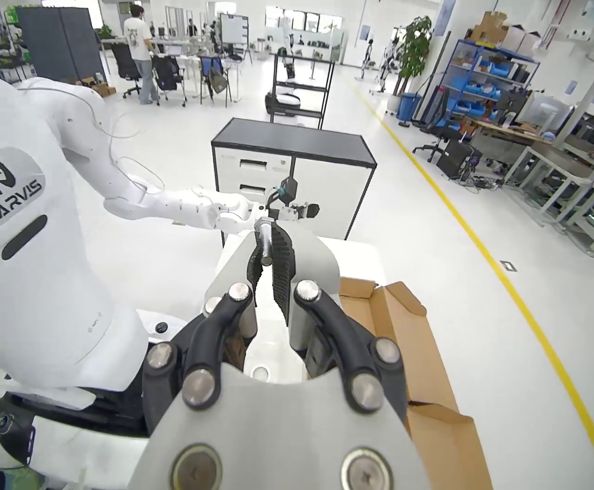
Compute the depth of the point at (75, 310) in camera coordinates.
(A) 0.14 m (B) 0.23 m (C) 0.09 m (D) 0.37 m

(D) 0.37 m

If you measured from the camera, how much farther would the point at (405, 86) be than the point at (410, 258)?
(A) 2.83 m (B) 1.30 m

(A) 2.83 m

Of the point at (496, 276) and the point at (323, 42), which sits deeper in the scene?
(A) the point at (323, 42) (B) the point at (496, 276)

(A) the point at (323, 42)

